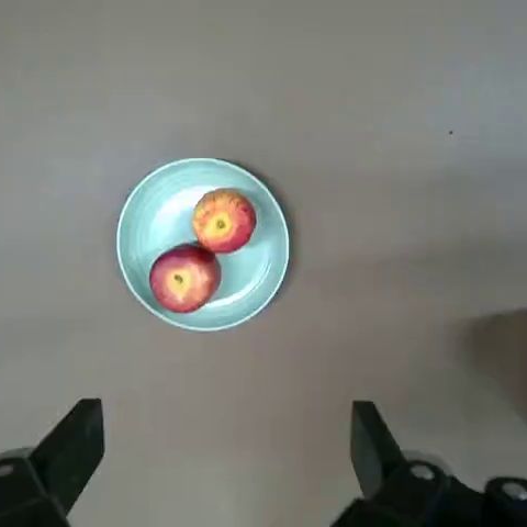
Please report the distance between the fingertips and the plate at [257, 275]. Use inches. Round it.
14 inches
